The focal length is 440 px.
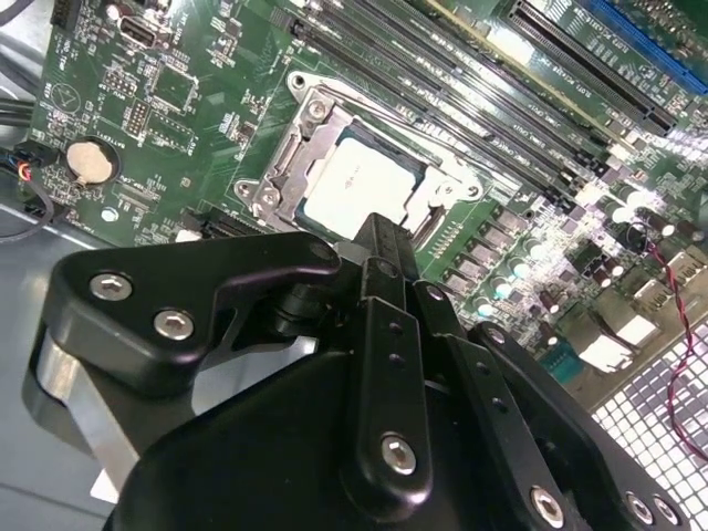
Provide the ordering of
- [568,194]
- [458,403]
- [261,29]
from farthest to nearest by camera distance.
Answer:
1. [568,194]
2. [261,29]
3. [458,403]

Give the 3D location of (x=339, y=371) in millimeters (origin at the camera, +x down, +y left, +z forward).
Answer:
(22, 3, 87)

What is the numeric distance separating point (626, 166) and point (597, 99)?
38 mm

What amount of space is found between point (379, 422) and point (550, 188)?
0.570 feet

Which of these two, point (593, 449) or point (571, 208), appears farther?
point (571, 208)

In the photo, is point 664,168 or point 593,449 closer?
point 593,449

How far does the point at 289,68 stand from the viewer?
18.6cm

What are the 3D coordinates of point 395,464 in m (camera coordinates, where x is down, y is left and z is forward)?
(0.029, -0.006, 0.063)

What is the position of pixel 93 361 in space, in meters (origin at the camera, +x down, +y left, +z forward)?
(0.016, 0.041, 0.070)

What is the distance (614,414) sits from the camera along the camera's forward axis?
22.1 cm

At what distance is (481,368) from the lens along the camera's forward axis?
0.320ft

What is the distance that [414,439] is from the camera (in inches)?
2.72

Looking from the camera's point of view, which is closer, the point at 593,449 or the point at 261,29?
the point at 593,449

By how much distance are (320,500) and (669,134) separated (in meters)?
0.224

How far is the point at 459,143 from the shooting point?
0.655 feet

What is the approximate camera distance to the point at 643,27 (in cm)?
17.3

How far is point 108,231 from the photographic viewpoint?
8.83 inches

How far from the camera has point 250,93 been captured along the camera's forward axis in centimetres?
19.1

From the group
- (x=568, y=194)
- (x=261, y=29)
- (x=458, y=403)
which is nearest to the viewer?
(x=458, y=403)

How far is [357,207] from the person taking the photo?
0.208 meters

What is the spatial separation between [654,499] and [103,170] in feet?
0.750

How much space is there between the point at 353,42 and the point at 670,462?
225 mm

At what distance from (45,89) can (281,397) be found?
196 mm
